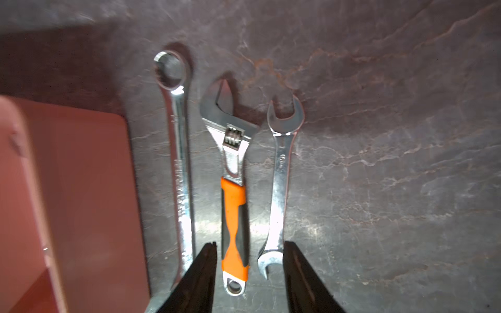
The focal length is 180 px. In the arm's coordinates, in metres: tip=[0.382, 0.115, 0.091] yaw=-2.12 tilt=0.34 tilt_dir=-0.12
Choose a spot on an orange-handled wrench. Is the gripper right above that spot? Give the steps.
Orange-handled wrench: pixel (234, 211)
Going straight down, the gripper lands at: (260, 193)
Gap right in the picture: about -0.024 m
Gap up in the picture: about -0.013 m
Picture right, in the arm's axes = (cos(yaw), sin(yaw)) = (cos(-2.12), sin(-2.12)) = (-0.522, -0.853)
Picture up, in the arm's axes = (-sin(yaw), cos(yaw)) = (0.853, -0.522)
Move = gap right * picture right + gap up * picture up = -0.024 * (-0.522, -0.853) + (-0.013) * (0.853, -0.522) = (0.001, 0.027) m
Target = tip + move = (0.382, 0.115) + (0.001, 0.027) = (0.383, 0.142) m
Length of the move = sqrt(0.001^2 + 0.027^2) = 0.027 m
Lined up (within 0.02 m)? 0.027 >= 0.02, so no
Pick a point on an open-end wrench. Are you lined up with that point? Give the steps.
Open-end wrench: pixel (280, 176)
Going straight down, the gripper lands at: (260, 193)
Gap right in the picture: about 0.019 m
Gap up in the picture: about 0.019 m
Picture right, in the arm's axes = (cos(yaw), sin(yaw)) = (cos(-2.12), sin(-2.12)) = (-0.522, -0.853)
Picture up, in the arm's axes = (-sin(yaw), cos(yaw)) = (0.853, -0.522)
Move = gap right * picture right + gap up * picture up = 0.019 * (-0.522, -0.853) + 0.019 * (0.853, -0.522) = (0.006, -0.026) m
Target = tip + move = (0.382, 0.115) + (0.006, -0.026) = (0.388, 0.089) m
Length of the move = sqrt(0.006^2 + (-0.026)^2) = 0.027 m
Lined up (within 0.02 m)? 0.027 >= 0.02, so no
